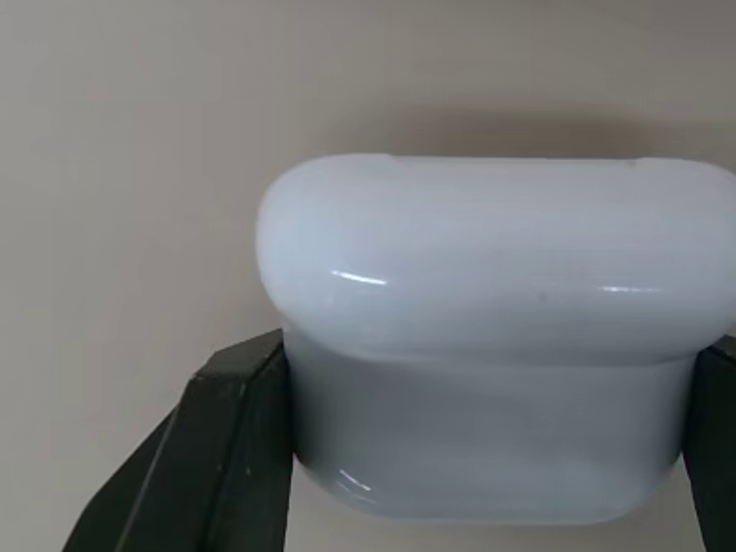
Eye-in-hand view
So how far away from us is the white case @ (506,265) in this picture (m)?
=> 0.073
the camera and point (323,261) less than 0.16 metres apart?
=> yes
